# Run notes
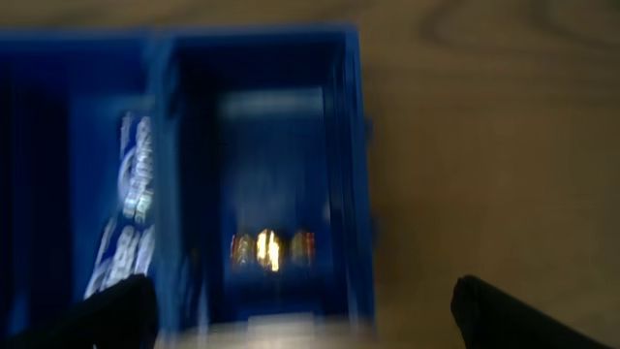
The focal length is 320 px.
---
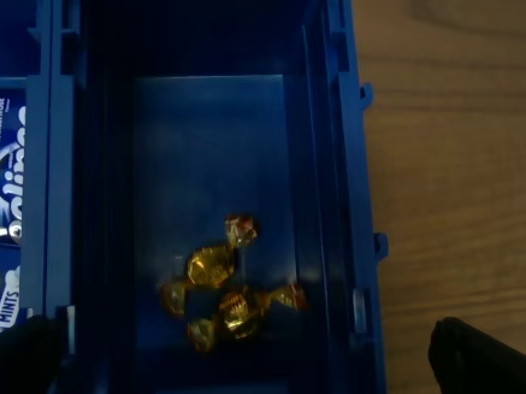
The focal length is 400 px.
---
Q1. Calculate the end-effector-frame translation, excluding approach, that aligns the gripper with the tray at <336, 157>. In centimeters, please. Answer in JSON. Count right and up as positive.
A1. {"right_cm": 2.8, "up_cm": 2.1}

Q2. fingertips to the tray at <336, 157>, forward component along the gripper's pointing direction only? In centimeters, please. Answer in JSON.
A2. {"estimate_cm": 5.4}

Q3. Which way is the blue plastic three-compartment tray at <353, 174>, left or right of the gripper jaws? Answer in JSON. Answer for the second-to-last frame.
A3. {"estimate": "right"}

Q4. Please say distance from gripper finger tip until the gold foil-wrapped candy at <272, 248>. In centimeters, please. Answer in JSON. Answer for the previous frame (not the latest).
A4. {"estimate_cm": 13.1}

